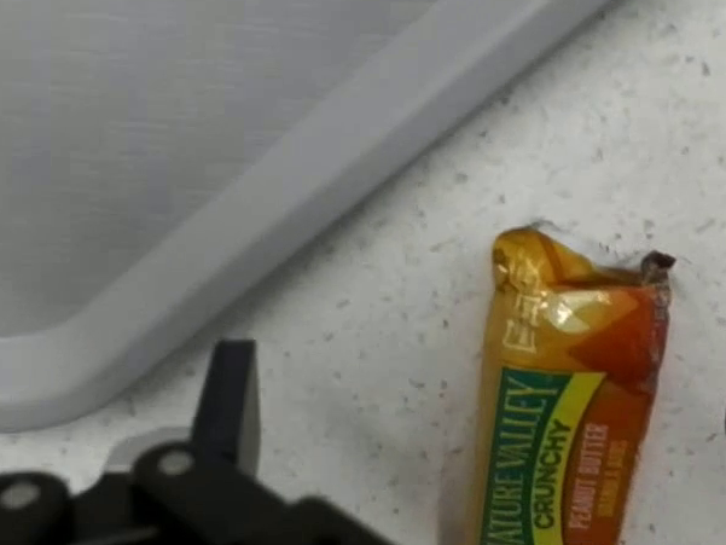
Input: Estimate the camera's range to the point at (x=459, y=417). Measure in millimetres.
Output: roughly 251 millimetres
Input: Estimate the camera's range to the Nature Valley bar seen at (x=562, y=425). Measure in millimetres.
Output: roughly 223 millimetres
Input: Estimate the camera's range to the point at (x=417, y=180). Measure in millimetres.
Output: roughly 219 millimetres
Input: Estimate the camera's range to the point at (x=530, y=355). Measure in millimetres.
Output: roughly 215 millimetres
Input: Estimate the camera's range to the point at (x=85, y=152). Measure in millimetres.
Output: roughly 209 millimetres
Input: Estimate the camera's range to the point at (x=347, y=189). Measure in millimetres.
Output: roughly 199 millimetres
